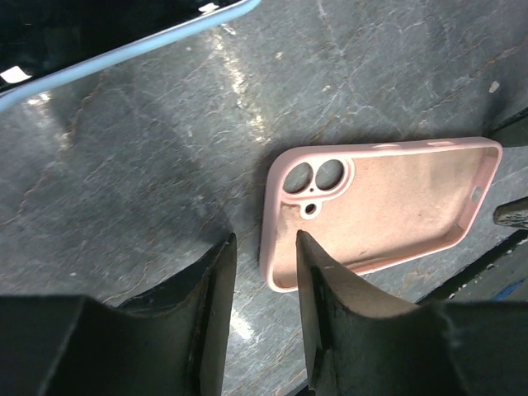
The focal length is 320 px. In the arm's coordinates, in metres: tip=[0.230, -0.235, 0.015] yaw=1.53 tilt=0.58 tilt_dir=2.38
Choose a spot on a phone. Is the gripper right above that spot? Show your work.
Phone: at (55, 41)
Spot straight below the gripper: (261, 235)
Gap right in the image ≈ -0.062 m
Gap up in the image ≈ 0.083 m
Image right, in the arm's axes = (cos(yaw), sin(yaw)) = (cos(1.53), sin(1.53)) = (0.041, 0.999)
Image up, in the arm's axes = (-sin(yaw), cos(yaw)) = (-0.999, 0.041)
Move = gap right × image right + gap up × image up = -0.062 × (0.041, 0.999) + 0.083 × (-0.999, 0.041) = (-0.085, -0.059) m
Target = tip + move = (0.230, -0.235) + (-0.085, -0.059) = (0.145, -0.294) m
Distance to move = √((-0.085)² + (-0.059)²) = 0.103 m
Lined up (within 0.02 m)? 0.103 ≥ 0.02, so no
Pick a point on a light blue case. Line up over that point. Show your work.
Light blue case: at (171, 35)
Spot straight below the gripper: (261, 235)
Gap right in the image ≈ -0.032 m
Gap up in the image ≈ 0.085 m
Image right, in the arm's axes = (cos(yaw), sin(yaw)) = (cos(1.53), sin(1.53)) = (0.041, 0.999)
Image up, in the arm's axes = (-sin(yaw), cos(yaw)) = (-0.999, 0.041)
Move = gap right × image right + gap up × image up = -0.032 × (0.041, 0.999) + 0.085 × (-0.999, 0.041) = (-0.086, -0.028) m
Target = tip + move = (0.230, -0.235) + (-0.086, -0.028) = (0.144, -0.263) m
Distance to move = √((-0.086)² + (-0.028)²) = 0.090 m
Lined up before the move (within 0.02 m)? 0.090 ≥ 0.02, so no
